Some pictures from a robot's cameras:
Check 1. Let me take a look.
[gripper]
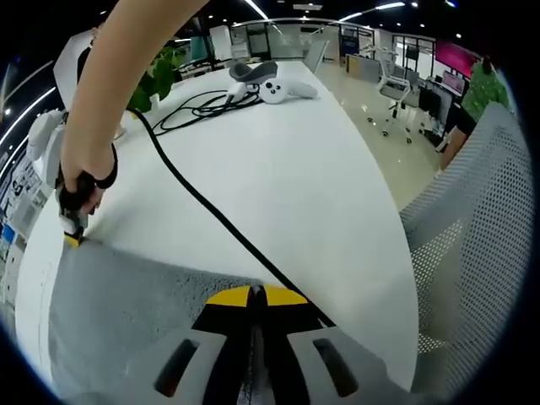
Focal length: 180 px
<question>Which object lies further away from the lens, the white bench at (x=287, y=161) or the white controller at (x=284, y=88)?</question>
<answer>My answer is the white controller.</answer>
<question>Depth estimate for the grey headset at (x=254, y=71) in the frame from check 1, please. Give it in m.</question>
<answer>Estimated at 0.42 m.</answer>
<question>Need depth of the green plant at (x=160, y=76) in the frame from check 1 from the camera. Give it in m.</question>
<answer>Around 0.31 m.</answer>
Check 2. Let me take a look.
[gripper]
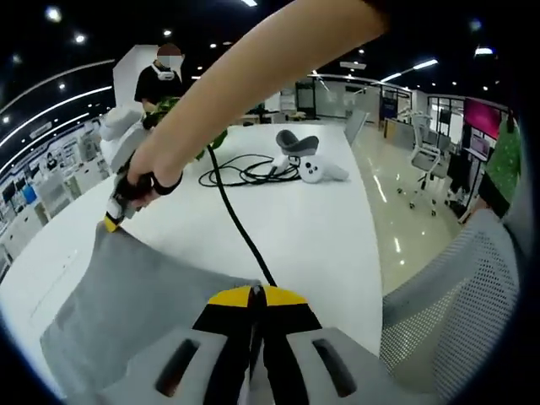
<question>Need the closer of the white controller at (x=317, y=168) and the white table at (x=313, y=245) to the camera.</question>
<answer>The white table is closest.</answer>
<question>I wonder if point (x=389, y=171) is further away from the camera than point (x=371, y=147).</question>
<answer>No.</answer>
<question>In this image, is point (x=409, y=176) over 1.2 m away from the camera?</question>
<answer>Yes.</answer>
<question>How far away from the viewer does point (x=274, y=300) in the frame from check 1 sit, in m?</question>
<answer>It's roughly 0.09 m from the lens.</answer>
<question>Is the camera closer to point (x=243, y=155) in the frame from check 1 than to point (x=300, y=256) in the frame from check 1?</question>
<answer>No.</answer>
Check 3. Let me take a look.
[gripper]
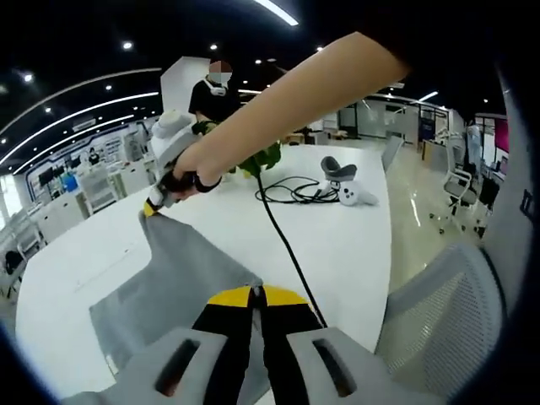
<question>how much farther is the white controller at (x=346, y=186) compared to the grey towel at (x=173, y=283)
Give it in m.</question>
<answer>It's 0.25 m farther away.</answer>
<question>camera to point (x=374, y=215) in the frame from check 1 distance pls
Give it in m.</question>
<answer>Approximately 0.15 m.</answer>
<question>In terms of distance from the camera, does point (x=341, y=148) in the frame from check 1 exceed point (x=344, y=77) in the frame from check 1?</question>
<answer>No.</answer>
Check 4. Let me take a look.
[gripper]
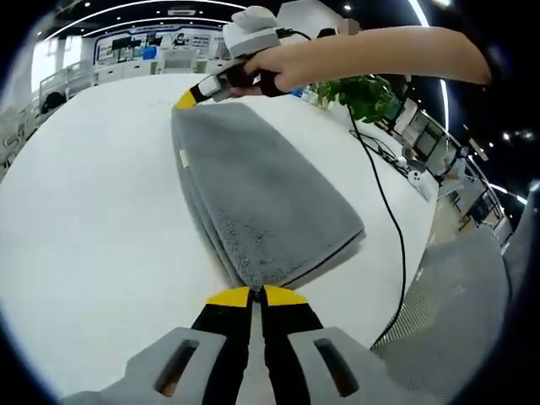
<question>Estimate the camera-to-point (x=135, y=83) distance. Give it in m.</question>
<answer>The depth is 0.46 m.</answer>
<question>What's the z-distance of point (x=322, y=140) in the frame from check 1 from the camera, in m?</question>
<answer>Maybe 0.24 m.</answer>
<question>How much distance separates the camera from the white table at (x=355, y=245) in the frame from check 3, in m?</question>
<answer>That's 0.37 m.</answer>
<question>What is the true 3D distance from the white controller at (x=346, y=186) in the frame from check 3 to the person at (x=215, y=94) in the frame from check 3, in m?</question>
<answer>That's roughly 1.45 m.</answer>
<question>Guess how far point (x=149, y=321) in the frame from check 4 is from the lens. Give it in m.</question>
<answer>About 0.09 m from the camera.</answer>
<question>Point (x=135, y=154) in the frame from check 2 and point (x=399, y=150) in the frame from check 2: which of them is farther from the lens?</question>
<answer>That would be point (x=399, y=150) in the frame from check 2.</answer>
